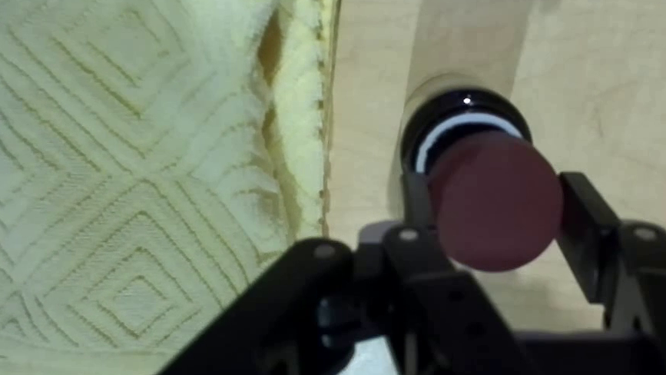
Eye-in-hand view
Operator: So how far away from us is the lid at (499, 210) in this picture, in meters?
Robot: About 0.157 meters
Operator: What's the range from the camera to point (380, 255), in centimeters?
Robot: About 12.7 centimeters
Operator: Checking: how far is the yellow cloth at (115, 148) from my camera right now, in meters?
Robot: About 0.235 meters
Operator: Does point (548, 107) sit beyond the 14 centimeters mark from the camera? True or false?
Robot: True
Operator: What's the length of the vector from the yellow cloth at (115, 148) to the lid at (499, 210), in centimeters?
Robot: About 15.6 centimeters
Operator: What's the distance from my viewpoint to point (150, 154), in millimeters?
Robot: About 235 millimeters
